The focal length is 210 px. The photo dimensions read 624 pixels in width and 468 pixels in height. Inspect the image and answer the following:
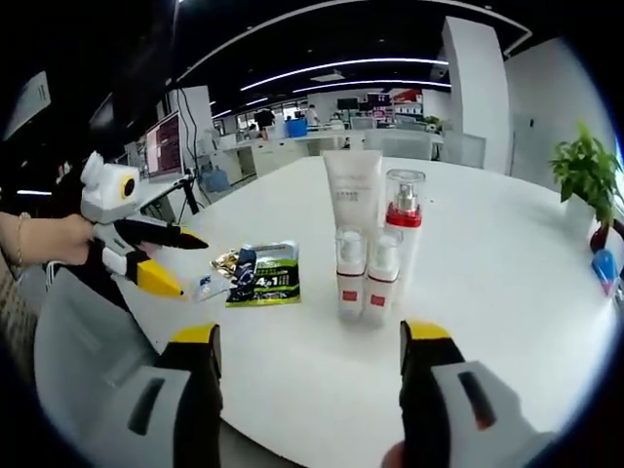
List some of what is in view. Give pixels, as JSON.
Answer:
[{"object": "desk", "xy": [507, 292]}]

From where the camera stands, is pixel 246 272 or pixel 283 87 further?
pixel 283 87

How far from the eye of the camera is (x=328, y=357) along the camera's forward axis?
197 mm

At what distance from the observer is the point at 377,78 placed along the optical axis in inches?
166.08

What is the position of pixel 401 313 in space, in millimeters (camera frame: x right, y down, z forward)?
(116, 102, 230)

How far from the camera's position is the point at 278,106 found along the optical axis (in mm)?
5152

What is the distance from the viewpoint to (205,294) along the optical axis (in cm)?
30.0

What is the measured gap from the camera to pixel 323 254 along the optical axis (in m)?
0.36

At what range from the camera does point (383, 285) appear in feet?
0.59

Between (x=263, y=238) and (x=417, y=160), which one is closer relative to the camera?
(x=263, y=238)

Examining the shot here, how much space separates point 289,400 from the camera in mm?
155

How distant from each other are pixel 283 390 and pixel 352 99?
19.094 ft

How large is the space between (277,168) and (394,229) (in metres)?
2.94

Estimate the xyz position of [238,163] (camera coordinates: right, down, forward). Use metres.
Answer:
(-1.388, -1.361, 3.642)

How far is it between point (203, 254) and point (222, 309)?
18.4 centimetres

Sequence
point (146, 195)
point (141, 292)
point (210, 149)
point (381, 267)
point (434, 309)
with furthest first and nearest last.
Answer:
point (210, 149) → point (146, 195) → point (141, 292) → point (434, 309) → point (381, 267)

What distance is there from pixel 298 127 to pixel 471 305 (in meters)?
3.01

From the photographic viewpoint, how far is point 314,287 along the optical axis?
29.6cm
